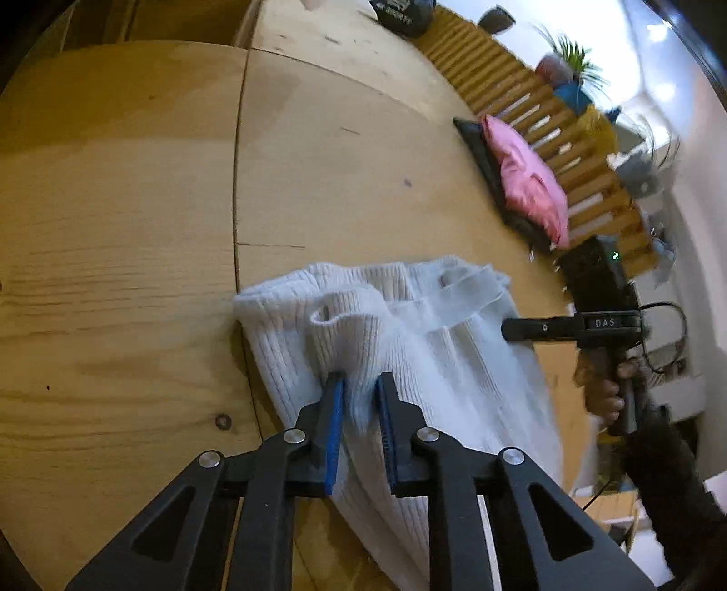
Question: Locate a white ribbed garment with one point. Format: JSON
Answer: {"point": [409, 355]}

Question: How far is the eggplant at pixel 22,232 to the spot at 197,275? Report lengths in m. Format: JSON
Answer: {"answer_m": null}

